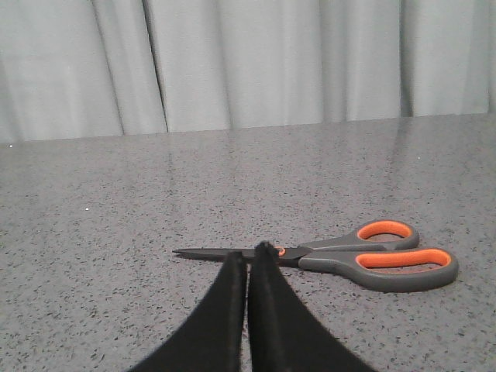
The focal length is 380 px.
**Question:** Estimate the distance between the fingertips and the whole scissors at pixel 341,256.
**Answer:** 170 millimetres

